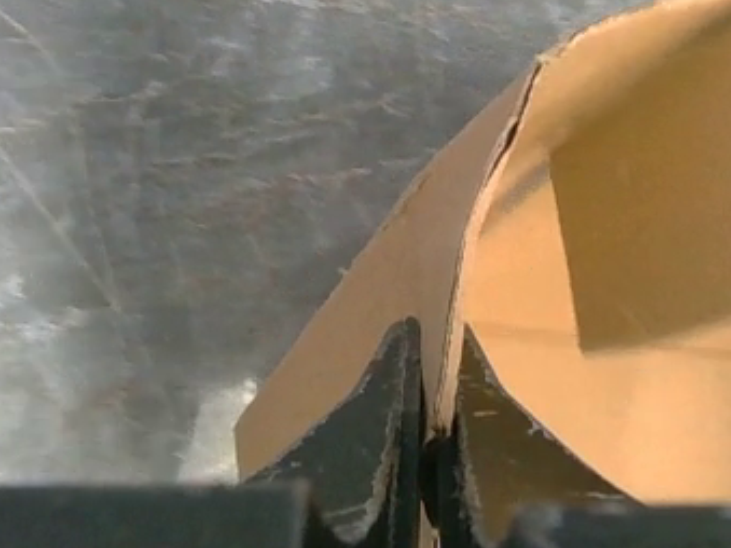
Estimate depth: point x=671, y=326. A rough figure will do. about 169 millimeters
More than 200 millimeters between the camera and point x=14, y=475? yes
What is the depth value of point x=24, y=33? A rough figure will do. about 252 millimeters
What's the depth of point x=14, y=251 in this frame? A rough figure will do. about 253 millimeters
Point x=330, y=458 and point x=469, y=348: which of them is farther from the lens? point x=469, y=348
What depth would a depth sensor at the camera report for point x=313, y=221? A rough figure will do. about 289 millimeters
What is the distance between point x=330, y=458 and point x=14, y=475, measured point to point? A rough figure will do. about 196 millimeters
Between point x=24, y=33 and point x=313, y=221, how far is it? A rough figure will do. about 104 millimeters
